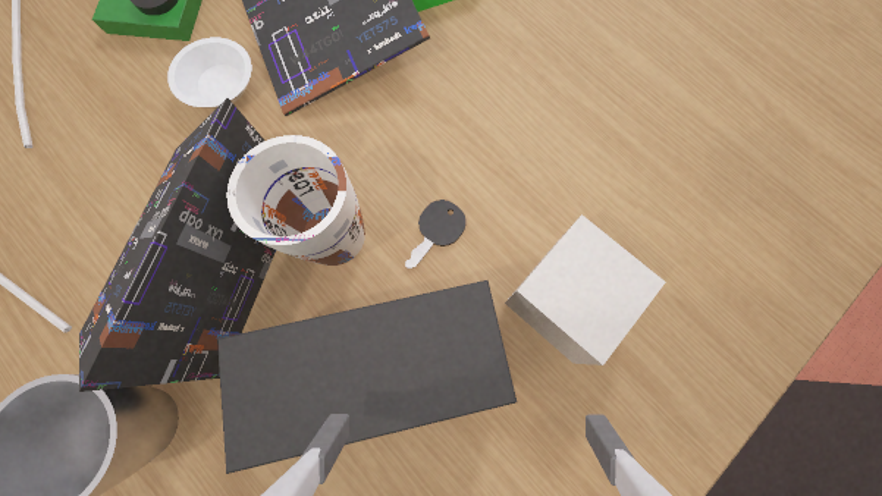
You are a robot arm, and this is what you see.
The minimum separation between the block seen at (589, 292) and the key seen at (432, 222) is 4.7 cm.
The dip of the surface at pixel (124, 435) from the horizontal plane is 88 deg.
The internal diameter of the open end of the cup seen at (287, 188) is 4.4 cm.
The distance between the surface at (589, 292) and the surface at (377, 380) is 10.6 cm.
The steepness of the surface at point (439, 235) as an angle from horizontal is 1 deg.
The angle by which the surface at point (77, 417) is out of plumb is 11 deg.
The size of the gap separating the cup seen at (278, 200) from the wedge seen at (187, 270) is 0.4 cm.
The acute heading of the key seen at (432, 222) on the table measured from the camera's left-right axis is 53 deg.
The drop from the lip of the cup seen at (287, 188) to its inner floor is 7.2 cm.
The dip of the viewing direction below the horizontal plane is 76 deg.
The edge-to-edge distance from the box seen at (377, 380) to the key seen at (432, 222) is 2.7 cm.
